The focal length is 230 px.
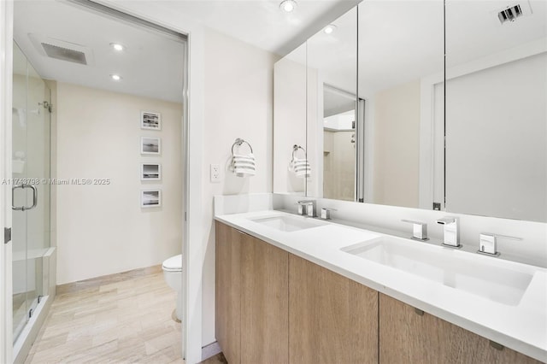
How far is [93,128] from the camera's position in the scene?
2.54 m

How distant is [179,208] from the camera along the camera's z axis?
10.1ft

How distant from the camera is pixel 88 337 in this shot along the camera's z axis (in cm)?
173

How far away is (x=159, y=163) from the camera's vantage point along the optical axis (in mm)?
2932

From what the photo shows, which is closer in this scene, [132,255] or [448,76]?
[448,76]

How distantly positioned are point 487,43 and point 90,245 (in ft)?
11.4

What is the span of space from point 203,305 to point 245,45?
74.2 inches

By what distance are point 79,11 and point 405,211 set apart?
2158mm

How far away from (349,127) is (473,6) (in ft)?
2.33

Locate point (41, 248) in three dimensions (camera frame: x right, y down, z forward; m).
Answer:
(-2.06, 0.59, 2.08)

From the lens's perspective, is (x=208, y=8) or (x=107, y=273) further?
(x=107, y=273)

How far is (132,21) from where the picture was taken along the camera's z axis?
4.56 ft

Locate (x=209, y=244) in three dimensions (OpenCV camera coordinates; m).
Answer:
(-0.44, 0.43, 1.60)

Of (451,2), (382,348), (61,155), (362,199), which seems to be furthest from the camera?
(61,155)

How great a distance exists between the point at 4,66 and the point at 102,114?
1.78m

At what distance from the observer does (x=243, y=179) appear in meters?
1.79

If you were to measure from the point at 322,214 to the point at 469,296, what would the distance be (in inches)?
39.4

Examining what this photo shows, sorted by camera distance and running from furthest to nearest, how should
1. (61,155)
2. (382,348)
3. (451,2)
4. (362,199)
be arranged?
(61,155), (362,199), (451,2), (382,348)

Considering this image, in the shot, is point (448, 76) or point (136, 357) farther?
point (136, 357)

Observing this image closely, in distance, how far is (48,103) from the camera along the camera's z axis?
222 cm

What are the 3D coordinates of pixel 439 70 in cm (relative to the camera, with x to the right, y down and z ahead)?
(73, -49, 103)

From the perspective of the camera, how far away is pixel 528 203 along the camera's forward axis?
82 cm

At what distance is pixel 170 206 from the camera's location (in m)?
3.03
